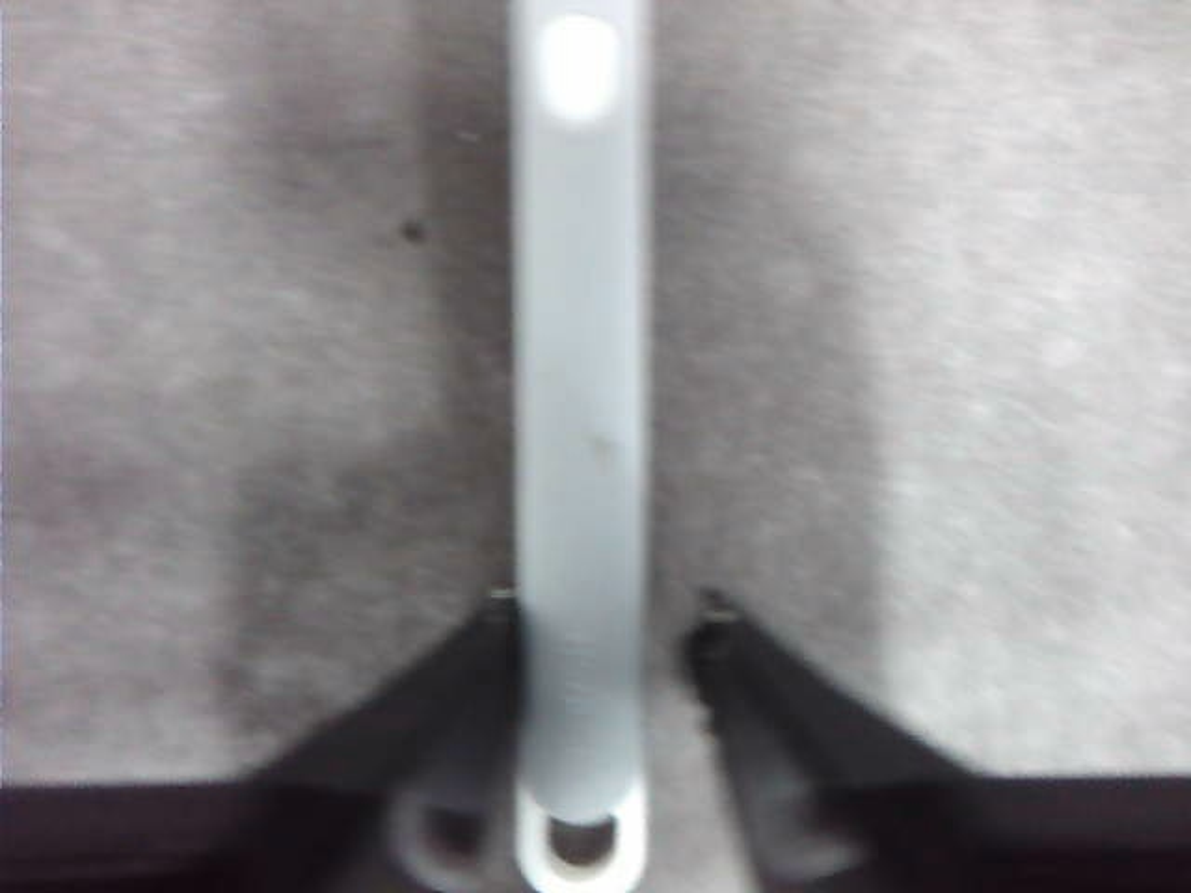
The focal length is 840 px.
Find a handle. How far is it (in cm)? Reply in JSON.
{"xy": [579, 374], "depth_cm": 12.2}
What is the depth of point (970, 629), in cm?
14.7
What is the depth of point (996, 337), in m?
0.153
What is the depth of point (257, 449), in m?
0.131
